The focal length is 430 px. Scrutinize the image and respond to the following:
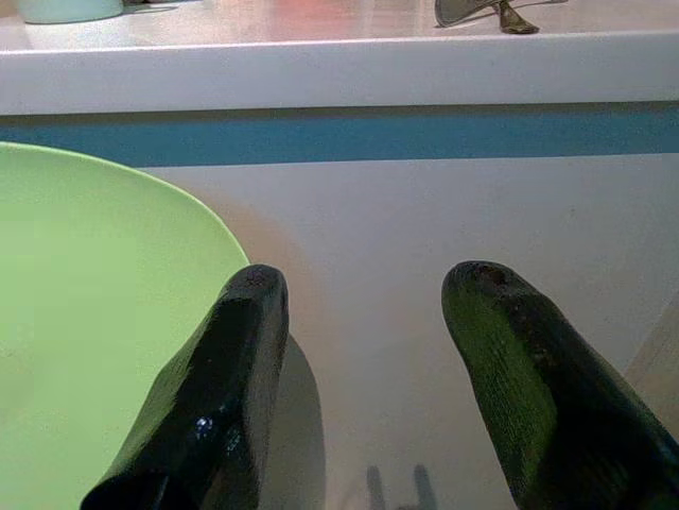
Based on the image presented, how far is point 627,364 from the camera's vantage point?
403mm

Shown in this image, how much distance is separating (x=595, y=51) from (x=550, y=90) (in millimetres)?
27

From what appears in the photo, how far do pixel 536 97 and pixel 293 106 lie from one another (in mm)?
136

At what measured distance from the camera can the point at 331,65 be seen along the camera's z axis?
0.228 metres

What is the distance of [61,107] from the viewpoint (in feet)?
0.792

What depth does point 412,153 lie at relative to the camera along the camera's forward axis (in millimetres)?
272

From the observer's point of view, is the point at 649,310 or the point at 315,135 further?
the point at 649,310

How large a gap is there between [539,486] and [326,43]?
0.217 m

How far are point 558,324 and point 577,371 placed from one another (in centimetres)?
1.1

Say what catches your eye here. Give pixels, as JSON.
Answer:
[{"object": "plate", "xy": [97, 320]}]

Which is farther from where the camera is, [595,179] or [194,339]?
[595,179]

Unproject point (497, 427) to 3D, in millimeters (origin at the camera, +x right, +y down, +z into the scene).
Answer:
(29, 32, 78)

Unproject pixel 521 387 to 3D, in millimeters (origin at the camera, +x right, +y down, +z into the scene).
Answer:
(29, 22, 68)

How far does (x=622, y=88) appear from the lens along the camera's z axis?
0.760 ft

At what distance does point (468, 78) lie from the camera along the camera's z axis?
0.756 ft

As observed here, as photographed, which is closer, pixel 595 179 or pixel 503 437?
pixel 503 437

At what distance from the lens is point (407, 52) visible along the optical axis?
22.4 cm

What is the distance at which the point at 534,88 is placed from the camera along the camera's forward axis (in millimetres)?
233
